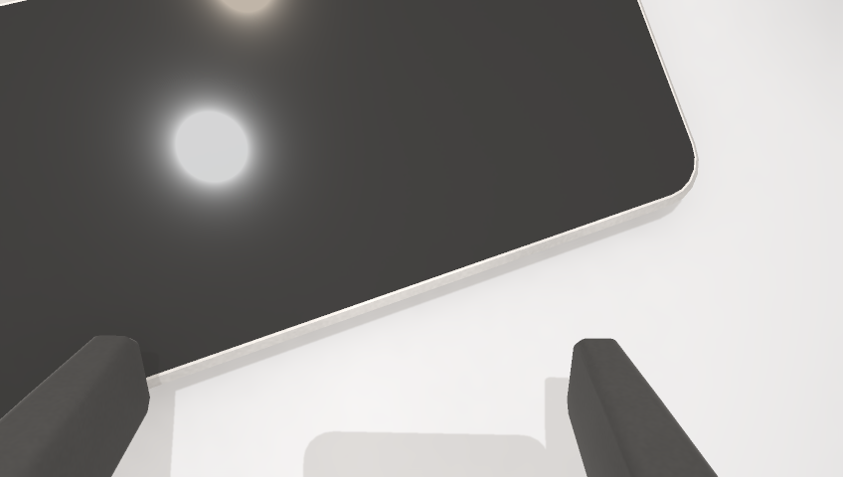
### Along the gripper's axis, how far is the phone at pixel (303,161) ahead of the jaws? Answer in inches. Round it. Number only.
1

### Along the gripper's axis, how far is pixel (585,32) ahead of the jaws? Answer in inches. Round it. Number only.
2

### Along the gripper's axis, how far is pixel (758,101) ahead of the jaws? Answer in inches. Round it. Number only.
2

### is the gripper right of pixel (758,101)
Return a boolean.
False

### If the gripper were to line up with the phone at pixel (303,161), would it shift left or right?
left

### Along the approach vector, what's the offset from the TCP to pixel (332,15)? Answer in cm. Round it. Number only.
4

